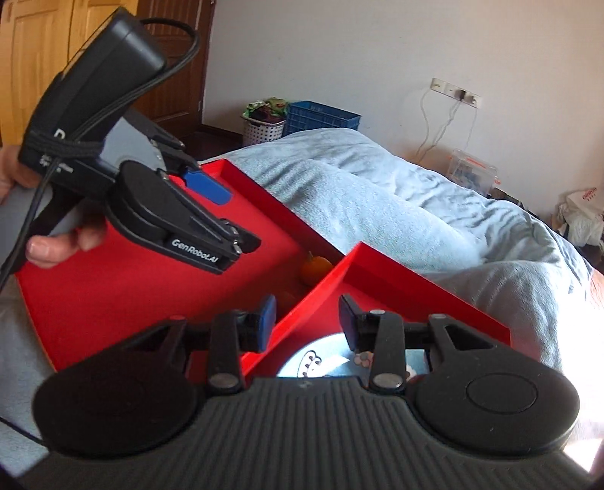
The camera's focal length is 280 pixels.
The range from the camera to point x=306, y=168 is 45 centimetres.
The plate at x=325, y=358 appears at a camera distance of 24 centimetres.
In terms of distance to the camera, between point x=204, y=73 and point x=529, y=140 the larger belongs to point x=204, y=73.
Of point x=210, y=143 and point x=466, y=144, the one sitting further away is point x=210, y=143.
